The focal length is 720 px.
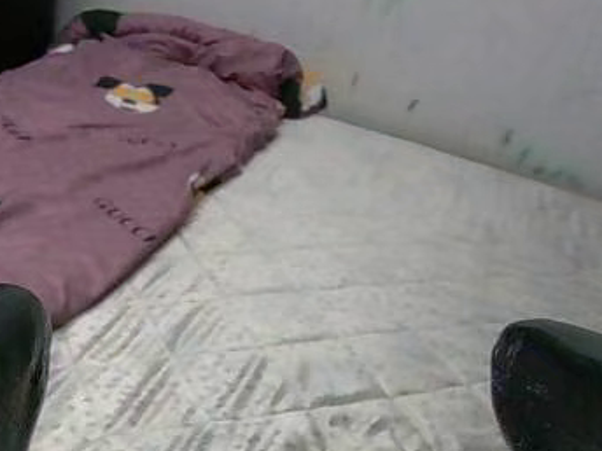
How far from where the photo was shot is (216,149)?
1061 millimetres

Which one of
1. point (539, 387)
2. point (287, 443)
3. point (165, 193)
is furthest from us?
point (165, 193)

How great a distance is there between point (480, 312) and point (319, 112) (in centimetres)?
63.6

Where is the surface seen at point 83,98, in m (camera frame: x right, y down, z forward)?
(-0.349, -0.202, 1.122)

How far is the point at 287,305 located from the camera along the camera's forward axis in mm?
786

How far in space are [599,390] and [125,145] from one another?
97.7 cm

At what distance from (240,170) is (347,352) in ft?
1.42

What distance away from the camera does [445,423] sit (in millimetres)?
669

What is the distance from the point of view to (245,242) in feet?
2.92

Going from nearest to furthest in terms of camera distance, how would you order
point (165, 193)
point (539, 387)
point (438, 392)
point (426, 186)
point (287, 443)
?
point (539, 387) < point (287, 443) < point (438, 392) < point (165, 193) < point (426, 186)

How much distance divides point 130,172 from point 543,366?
0.89 meters

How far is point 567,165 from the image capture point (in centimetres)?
133.6

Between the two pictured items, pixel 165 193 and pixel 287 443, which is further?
pixel 165 193

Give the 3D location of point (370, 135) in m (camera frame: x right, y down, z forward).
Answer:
(0.123, -0.164, 1.351)

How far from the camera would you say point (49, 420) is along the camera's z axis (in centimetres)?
55.5

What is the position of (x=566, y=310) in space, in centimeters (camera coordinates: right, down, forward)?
(33.2, 10.9, 92.4)

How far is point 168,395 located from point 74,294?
15.6 centimetres

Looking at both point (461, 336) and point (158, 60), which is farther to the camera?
point (158, 60)

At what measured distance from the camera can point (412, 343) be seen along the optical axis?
2.542ft

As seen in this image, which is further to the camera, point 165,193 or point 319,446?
point 165,193

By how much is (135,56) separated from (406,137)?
1.740 ft

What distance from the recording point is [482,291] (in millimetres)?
914

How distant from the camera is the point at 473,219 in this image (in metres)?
1.11
